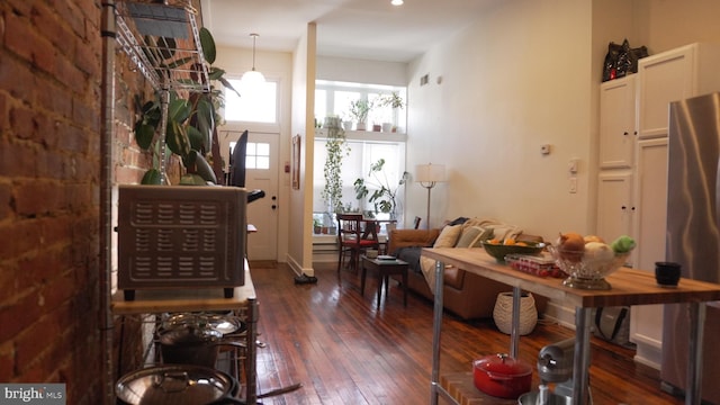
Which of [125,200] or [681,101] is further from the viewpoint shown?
[681,101]

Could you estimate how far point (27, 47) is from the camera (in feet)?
3.15

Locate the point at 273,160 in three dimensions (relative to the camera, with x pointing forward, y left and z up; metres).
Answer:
(7.63, 1.38, 0.68)

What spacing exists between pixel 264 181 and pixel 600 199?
507 centimetres

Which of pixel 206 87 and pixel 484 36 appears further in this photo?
pixel 484 36

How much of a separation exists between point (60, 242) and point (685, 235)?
9.94 feet

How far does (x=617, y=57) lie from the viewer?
3.89 meters

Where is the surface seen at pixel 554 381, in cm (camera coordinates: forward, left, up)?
(185, -75, -70)

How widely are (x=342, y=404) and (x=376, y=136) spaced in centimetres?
567

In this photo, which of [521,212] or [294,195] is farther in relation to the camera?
[294,195]

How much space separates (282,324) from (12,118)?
3.41 meters

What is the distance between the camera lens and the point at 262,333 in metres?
3.82

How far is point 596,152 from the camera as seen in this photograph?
13.1 ft

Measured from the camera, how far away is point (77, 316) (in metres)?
1.31

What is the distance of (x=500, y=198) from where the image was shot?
519cm

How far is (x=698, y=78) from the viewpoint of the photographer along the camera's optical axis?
304 cm

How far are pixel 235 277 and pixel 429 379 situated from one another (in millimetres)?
1972

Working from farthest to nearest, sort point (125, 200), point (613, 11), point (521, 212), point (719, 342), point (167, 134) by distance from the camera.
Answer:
point (521, 212) > point (613, 11) > point (719, 342) > point (167, 134) > point (125, 200)

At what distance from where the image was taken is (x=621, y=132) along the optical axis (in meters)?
3.75

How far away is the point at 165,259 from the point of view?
1.35 m

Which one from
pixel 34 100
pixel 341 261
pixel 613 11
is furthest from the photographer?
pixel 341 261

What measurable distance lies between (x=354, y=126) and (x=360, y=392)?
557 centimetres

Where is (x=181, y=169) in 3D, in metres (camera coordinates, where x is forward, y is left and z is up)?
(3.64, 1.36, 0.25)
